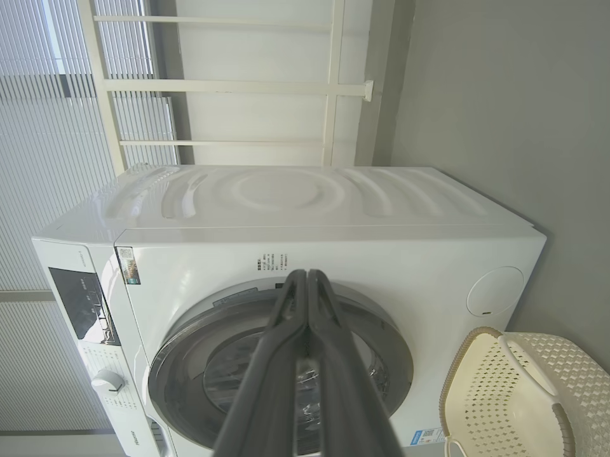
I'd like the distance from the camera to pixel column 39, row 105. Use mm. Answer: 1279 mm
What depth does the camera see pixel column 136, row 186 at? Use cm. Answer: 68.3 cm
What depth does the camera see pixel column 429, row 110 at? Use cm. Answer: 102.5 cm
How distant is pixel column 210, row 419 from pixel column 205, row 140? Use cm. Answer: 110.1 cm
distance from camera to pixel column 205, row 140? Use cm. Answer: 135.0 cm
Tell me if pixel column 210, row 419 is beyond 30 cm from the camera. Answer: yes
